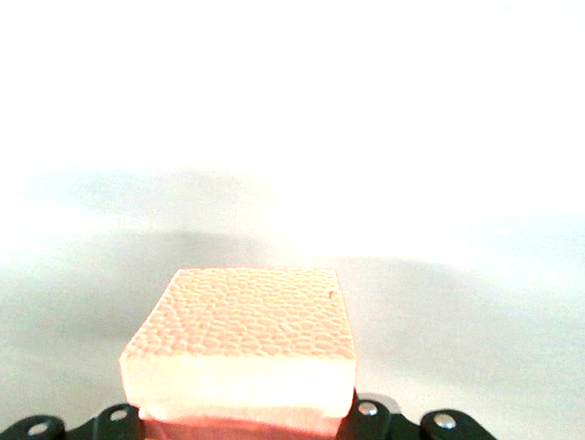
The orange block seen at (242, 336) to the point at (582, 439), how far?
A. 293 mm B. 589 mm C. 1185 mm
A.

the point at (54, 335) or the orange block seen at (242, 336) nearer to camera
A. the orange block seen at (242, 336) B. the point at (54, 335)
A.

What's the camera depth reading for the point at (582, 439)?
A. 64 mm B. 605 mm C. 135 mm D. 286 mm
D.

